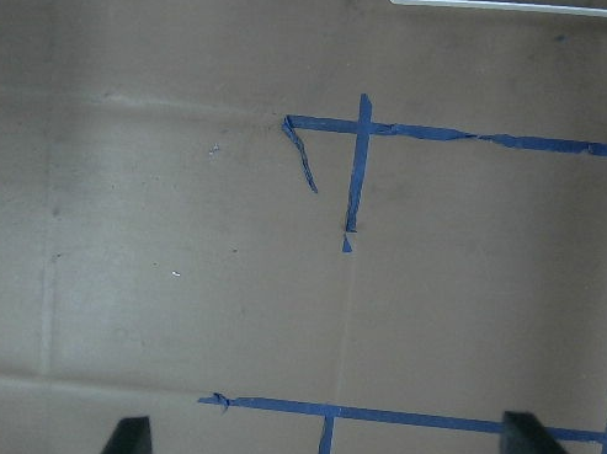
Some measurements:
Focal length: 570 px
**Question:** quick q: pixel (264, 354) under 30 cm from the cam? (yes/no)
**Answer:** No

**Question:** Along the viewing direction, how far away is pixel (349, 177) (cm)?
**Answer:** 46.5 cm

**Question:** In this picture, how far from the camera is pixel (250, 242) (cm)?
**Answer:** 47.2 cm

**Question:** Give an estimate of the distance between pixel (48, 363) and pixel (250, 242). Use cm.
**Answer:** 20.5 cm

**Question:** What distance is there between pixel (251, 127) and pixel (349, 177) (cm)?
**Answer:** 8.8 cm

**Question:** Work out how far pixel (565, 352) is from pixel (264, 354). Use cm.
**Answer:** 25.2 cm

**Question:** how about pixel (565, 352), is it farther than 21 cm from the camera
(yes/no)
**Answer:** Yes

